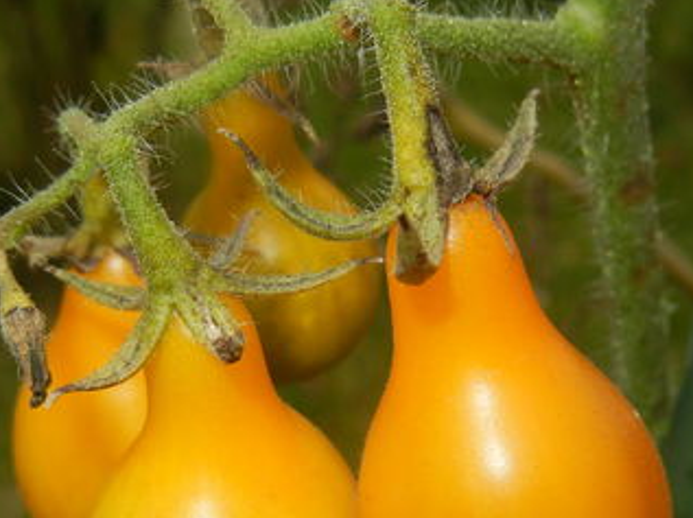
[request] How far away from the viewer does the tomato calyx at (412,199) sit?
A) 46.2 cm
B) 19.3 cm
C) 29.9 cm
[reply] B)
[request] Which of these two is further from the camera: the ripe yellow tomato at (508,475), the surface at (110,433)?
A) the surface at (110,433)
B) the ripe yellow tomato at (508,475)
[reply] A)
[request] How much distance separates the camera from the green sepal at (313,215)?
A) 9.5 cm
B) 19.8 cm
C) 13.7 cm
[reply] B)
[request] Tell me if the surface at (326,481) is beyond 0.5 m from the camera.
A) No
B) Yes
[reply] A)
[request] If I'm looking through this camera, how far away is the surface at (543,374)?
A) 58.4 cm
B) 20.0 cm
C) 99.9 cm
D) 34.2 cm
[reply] B)
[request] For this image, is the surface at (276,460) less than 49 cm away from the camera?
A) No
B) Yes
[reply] B)
